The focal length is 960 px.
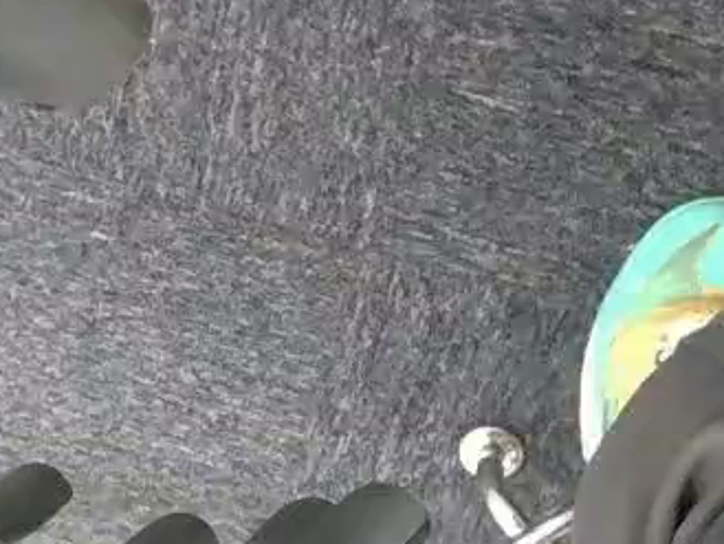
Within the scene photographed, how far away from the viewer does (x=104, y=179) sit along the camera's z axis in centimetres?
70.0

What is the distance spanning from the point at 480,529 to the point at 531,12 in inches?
15.57

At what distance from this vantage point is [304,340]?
73.4 centimetres

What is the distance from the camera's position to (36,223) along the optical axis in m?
0.720

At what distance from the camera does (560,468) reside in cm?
74.8

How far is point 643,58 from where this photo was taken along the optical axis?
0.631 m

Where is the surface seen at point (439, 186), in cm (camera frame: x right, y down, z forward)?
(4.8, -5.7, 67.6)

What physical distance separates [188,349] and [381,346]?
0.152 meters

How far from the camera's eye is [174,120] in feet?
2.216

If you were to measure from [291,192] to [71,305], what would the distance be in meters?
0.207

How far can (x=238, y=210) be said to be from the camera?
0.698 metres

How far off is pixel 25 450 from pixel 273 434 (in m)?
0.235

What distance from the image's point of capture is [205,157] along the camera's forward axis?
0.684 metres

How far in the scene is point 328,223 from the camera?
69.4 cm

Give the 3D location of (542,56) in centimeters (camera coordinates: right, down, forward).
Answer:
(10.5, -13.0, 63.5)

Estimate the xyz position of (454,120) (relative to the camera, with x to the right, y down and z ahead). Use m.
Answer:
(0.056, -0.097, 0.657)

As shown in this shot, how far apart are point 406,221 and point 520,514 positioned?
0.725 ft

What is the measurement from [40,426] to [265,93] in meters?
0.360
